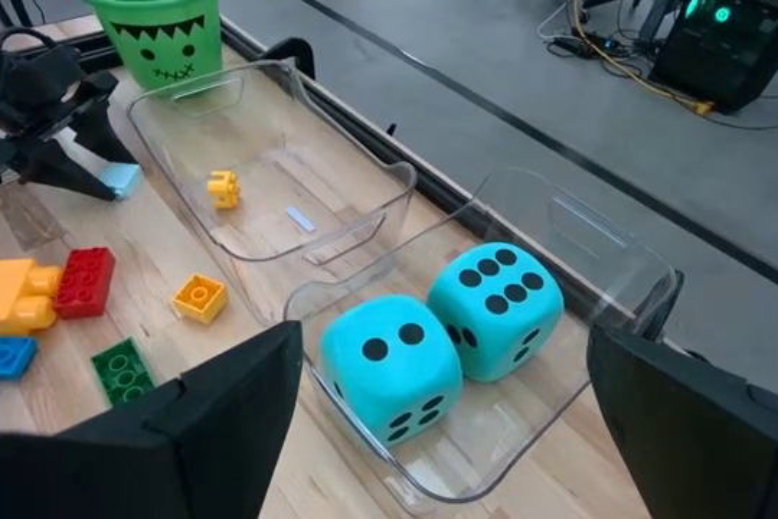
To push the green brick at 123,374 toward the gripper, which side of it should your hand go on, right or left, as seen from the camera? Format: JSON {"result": "left"}
If the photo were flipped vertically, which side would the yellow block at 7,309 be on, right or left? Format: JSON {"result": "left"}
